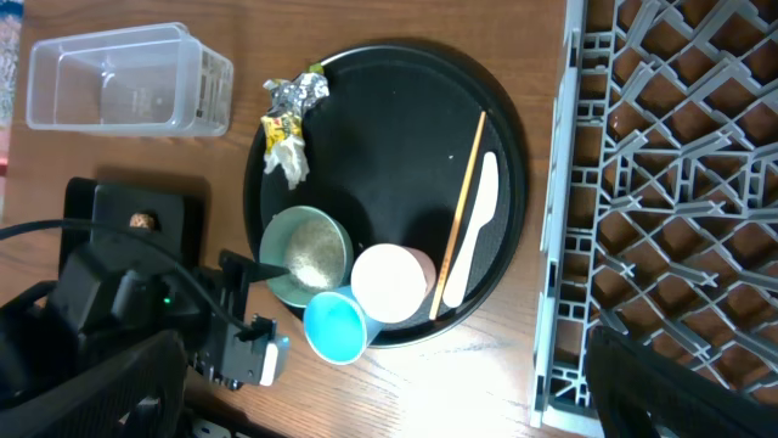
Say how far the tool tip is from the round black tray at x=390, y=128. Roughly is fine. 409 mm
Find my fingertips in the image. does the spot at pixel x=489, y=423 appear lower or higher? lower
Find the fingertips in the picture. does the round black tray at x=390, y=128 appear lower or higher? higher
